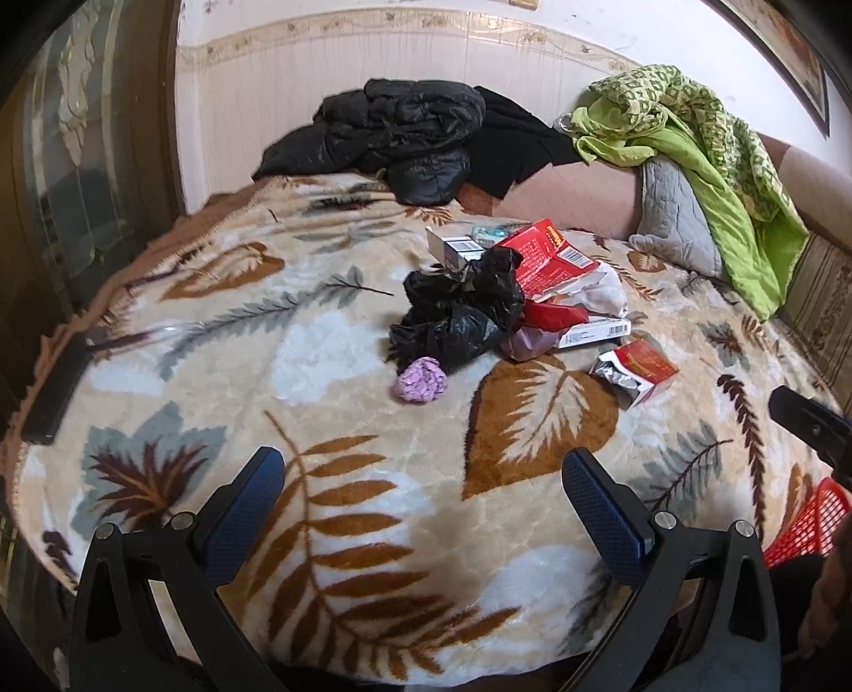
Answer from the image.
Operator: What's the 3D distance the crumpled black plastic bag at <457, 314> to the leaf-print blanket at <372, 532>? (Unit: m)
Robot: 0.148 m
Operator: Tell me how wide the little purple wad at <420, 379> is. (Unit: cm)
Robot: 3.3 cm
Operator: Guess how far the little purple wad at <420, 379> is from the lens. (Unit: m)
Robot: 0.215 m
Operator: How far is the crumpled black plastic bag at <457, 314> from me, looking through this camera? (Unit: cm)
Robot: 22.3 cm
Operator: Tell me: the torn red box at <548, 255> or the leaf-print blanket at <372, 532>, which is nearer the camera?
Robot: the leaf-print blanket
